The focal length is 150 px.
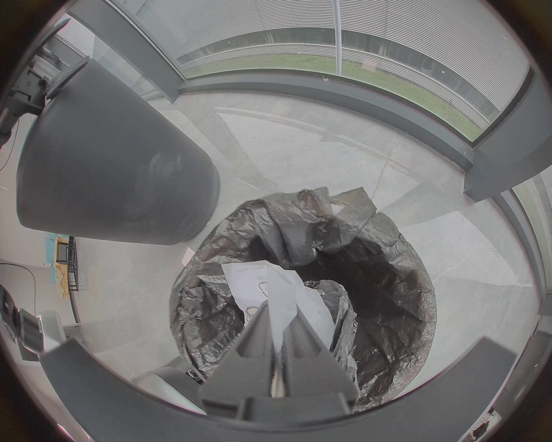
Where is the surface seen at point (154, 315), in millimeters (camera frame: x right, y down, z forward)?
(-452, 356, 414)

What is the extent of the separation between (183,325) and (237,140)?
43.4 centimetres

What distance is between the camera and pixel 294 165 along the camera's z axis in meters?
0.325

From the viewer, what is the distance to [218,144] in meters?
0.411

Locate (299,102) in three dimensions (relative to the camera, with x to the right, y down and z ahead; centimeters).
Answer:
(7.3, -33.7, 35.0)

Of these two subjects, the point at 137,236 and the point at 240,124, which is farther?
the point at 240,124

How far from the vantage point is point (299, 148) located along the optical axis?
32.8cm

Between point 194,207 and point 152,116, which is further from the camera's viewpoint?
point 194,207

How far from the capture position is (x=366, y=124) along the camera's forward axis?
28.4 centimetres

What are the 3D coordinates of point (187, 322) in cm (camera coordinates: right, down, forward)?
(-8.2, 9.6, 11.3)

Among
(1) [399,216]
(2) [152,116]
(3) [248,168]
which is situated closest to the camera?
(2) [152,116]

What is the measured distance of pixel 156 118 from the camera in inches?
7.27

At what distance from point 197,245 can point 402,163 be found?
0.545 metres

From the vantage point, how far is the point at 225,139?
0.406 m

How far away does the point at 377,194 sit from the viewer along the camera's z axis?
0.262 meters

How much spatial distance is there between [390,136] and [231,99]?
521 millimetres

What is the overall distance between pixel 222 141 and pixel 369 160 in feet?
1.326

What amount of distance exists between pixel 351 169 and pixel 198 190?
0.335m

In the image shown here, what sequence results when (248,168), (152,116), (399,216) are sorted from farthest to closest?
(248,168) → (399,216) → (152,116)

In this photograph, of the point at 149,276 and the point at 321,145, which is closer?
the point at 321,145

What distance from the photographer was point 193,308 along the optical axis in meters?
0.114

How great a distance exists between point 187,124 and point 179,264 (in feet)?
1.775

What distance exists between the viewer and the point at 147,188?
199 mm
